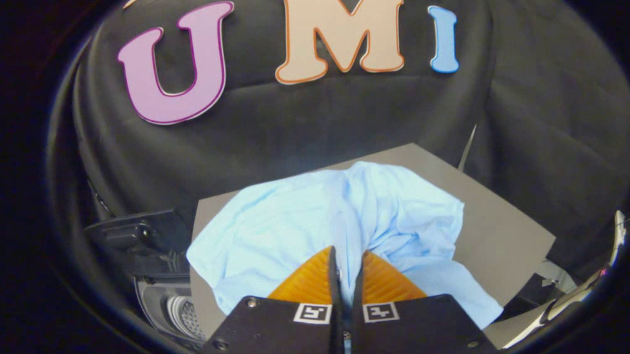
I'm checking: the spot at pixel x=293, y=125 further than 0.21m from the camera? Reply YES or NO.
YES
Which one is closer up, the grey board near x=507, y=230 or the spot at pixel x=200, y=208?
the grey board near x=507, y=230
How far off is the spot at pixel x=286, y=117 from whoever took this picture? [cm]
around 45.3cm
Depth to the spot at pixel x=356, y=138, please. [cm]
around 53.9cm
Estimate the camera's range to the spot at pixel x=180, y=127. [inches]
around 15.4in
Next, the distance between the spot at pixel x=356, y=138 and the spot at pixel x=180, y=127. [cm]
around 46.0cm
